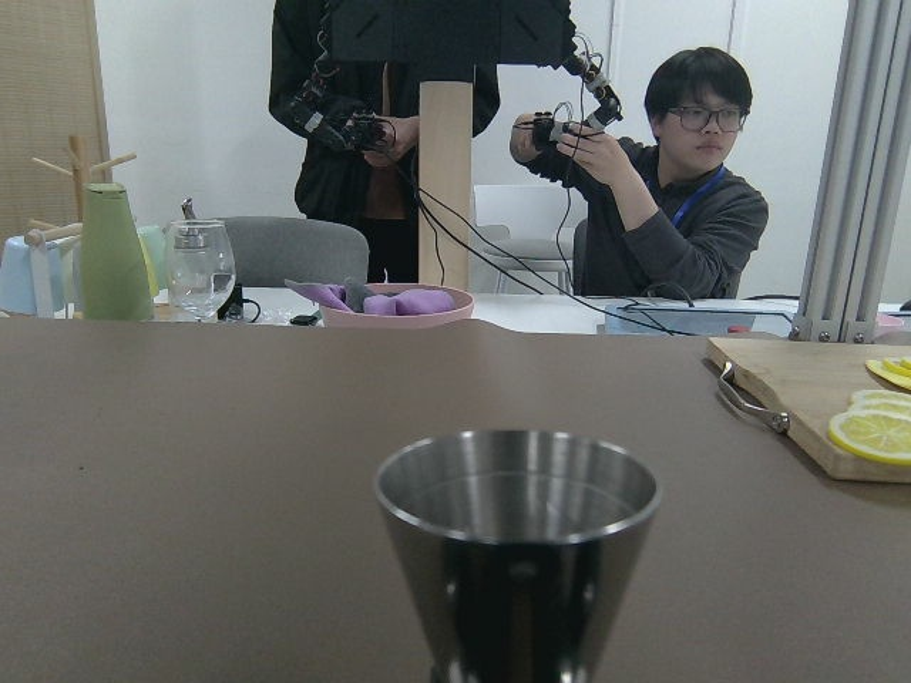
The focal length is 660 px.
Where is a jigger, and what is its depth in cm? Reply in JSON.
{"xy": [517, 527], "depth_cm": 13.3}
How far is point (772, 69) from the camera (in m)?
2.339
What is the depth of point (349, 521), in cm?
32.1
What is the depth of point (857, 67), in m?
0.554
